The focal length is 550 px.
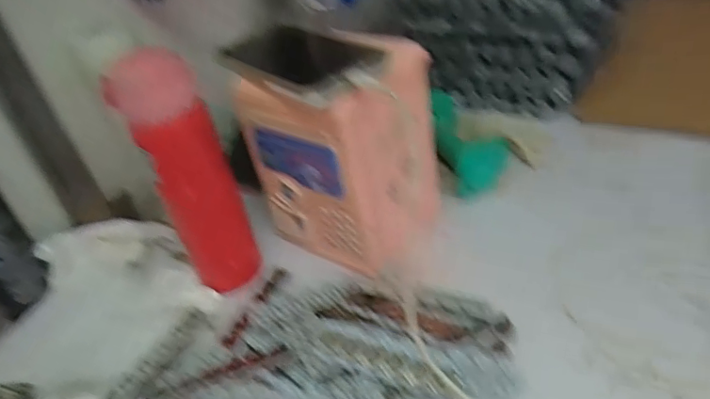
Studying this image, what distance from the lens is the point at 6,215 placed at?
501 millimetres

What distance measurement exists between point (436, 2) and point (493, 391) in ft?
1.549

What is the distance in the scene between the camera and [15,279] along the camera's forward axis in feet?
1.683

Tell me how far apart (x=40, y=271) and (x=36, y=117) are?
0.487 feet

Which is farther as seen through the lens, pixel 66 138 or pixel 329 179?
pixel 66 138

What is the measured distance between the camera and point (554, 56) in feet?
2.051

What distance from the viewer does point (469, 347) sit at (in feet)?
1.360

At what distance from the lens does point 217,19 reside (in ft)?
2.629

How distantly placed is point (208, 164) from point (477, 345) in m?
0.267

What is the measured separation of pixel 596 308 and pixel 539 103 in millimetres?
320

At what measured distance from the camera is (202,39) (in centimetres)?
69.2

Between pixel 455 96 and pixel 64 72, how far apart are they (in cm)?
46.6

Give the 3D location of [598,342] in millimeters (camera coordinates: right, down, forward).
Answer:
(187, 109, 418)

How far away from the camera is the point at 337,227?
48.9cm

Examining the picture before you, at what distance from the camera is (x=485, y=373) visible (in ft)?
1.302

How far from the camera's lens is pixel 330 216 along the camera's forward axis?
1.600ft

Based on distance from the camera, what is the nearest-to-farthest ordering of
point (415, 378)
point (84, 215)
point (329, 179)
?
point (415, 378) → point (329, 179) → point (84, 215)

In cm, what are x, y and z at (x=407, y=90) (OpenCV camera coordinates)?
(4.5, -9.3, 46.7)

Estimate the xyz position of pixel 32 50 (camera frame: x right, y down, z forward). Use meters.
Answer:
(-0.295, -0.136, 0.498)

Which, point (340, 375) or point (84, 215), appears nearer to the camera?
point (340, 375)

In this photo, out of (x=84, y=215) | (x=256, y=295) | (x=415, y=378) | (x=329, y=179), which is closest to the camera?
(x=415, y=378)

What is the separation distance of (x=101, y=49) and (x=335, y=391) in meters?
0.428

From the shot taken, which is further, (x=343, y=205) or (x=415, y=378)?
(x=343, y=205)
